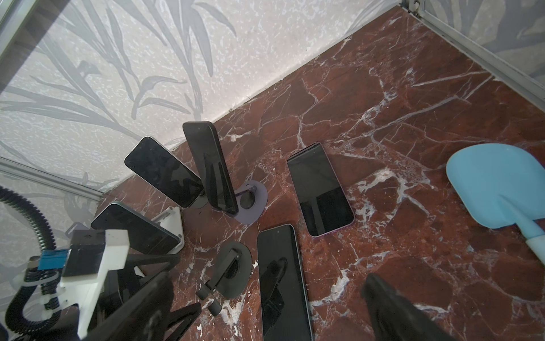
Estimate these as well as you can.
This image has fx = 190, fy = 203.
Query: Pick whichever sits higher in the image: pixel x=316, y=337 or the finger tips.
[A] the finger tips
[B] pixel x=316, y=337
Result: A
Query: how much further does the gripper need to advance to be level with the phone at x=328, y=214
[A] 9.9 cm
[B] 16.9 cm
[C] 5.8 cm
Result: B
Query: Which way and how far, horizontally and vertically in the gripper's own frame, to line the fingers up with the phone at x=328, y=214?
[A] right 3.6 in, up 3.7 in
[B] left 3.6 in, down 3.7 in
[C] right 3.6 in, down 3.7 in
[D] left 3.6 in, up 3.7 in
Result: C
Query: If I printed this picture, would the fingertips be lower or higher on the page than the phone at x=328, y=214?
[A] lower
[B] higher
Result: A
